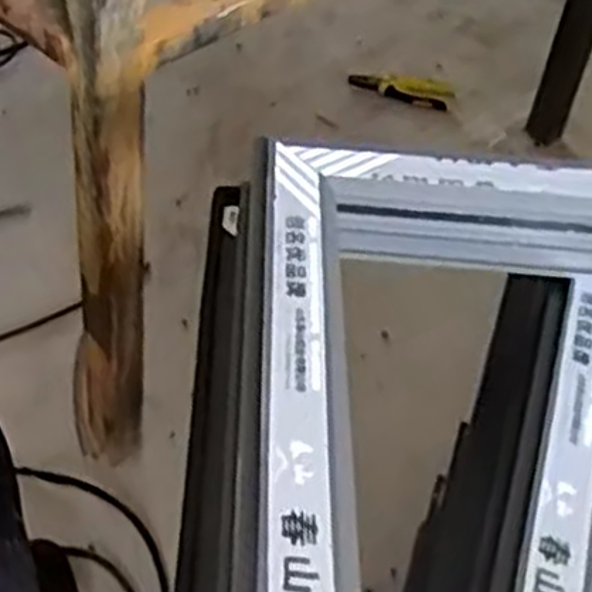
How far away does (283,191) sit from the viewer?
0.533 meters

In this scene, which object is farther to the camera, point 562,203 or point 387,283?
point 387,283

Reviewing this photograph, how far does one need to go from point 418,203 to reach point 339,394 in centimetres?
16.2

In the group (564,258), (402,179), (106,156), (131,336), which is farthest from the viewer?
(131,336)

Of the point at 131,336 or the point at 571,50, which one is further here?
the point at 571,50

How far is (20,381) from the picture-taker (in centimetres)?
120.5

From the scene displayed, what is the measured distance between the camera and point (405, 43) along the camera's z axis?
196.7 centimetres

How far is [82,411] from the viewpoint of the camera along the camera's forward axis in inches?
44.05

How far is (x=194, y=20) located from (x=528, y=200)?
352 millimetres

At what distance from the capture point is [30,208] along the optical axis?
1.381 m

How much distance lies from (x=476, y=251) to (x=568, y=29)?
38.21 inches

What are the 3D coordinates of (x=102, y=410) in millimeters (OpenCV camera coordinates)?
(-212, 125, 1041)

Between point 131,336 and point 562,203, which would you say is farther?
point 131,336

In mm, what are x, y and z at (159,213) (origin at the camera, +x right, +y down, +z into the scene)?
(-209, -126, 1433)

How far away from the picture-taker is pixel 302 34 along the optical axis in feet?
6.111

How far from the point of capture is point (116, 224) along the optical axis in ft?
2.722

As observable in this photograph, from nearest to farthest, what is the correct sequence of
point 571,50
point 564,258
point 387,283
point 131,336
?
point 564,258, point 131,336, point 387,283, point 571,50

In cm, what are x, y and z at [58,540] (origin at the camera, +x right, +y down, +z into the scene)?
(-26.3, 26.8, 106.0)

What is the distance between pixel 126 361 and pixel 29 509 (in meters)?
0.238

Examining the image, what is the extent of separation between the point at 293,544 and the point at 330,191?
0.718ft

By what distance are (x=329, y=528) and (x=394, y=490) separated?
86.4 centimetres

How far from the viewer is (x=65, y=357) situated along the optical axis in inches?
48.25

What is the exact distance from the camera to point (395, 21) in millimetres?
1982
